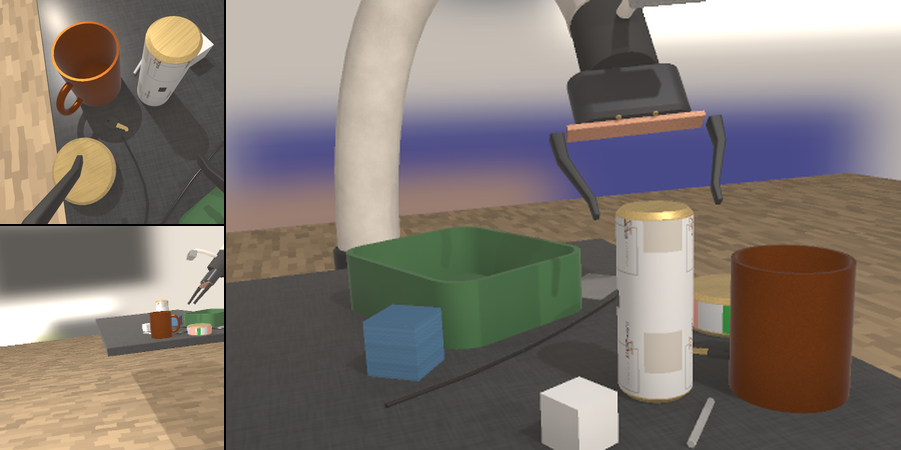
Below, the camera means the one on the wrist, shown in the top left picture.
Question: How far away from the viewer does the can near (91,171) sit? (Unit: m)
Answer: About 0.23m.

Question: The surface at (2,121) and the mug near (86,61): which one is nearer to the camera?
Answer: The mug near (86,61).

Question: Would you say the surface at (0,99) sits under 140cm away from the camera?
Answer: Yes.

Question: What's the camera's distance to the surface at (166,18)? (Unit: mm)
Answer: About 172mm.

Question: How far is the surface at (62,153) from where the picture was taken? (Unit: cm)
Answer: About 24cm.

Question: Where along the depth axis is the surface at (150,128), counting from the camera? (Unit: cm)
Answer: About 28cm.

